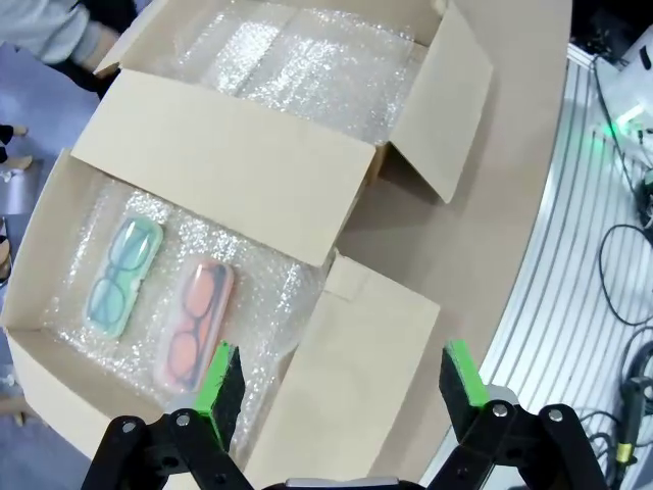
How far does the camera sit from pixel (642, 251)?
Approx. 21.8 in.
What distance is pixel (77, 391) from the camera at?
Approx. 12.9 in.
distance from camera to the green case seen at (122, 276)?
Approx. 16.4 in.
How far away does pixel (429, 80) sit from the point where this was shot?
Approx. 13.9 in.
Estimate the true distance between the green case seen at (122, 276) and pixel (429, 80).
Approx. 16.8 in.
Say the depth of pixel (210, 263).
Approx. 16.9 in.
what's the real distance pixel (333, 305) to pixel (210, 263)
Approx. 7.2 in.
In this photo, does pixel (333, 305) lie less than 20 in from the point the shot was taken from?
Yep.
